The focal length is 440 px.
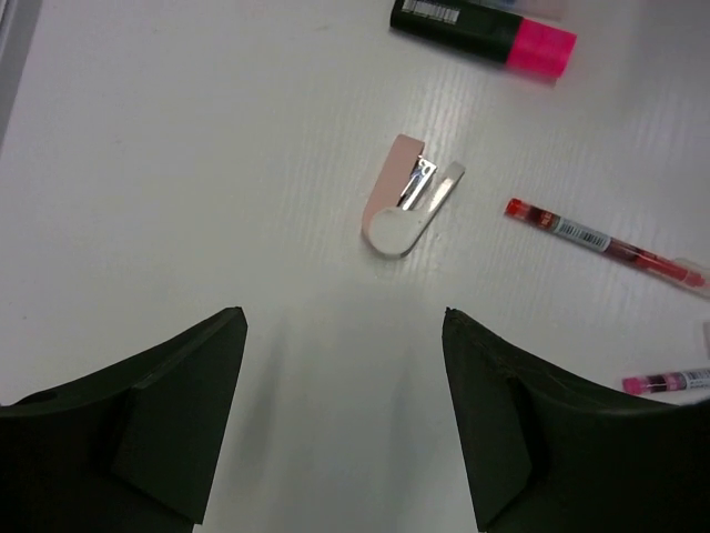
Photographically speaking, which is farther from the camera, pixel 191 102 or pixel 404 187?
pixel 191 102

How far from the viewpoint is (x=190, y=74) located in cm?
27.0

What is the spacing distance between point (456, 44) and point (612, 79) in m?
0.094

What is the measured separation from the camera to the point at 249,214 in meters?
0.263

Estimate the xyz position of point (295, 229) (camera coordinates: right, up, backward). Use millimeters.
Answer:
(-38, 22, -260)

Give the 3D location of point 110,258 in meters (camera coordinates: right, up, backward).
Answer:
(-0.154, 0.005, -0.267)

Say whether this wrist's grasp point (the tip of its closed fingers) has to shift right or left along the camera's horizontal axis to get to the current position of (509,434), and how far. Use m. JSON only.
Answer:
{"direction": "right", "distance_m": 0.037}

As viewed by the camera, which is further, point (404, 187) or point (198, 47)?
point (198, 47)

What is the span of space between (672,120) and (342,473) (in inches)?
11.00

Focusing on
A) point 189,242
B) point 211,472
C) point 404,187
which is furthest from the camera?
point 189,242

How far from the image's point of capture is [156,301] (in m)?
0.264

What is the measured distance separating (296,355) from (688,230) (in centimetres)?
23.6

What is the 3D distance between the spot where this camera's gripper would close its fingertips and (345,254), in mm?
111

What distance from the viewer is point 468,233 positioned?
253mm

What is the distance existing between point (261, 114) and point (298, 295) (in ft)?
0.371

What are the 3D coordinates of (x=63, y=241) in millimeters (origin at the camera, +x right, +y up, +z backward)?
(-185, 16, -270)

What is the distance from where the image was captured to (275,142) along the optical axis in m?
0.264

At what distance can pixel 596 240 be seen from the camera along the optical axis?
0.788ft

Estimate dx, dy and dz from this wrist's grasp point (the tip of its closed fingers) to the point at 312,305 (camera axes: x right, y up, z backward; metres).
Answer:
(-0.021, -0.004, -0.108)

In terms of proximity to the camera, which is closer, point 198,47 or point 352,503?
point 352,503

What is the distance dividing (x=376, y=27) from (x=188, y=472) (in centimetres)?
25.7

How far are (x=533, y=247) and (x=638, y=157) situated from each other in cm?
8.0

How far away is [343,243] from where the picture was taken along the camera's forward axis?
258 millimetres

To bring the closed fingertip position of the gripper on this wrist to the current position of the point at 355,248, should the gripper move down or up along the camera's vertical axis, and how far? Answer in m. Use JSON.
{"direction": "up", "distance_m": 0.030}

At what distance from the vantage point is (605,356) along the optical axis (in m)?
0.244

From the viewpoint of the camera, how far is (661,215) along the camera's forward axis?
246 mm

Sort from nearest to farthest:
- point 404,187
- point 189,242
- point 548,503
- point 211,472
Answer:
point 548,503
point 211,472
point 404,187
point 189,242
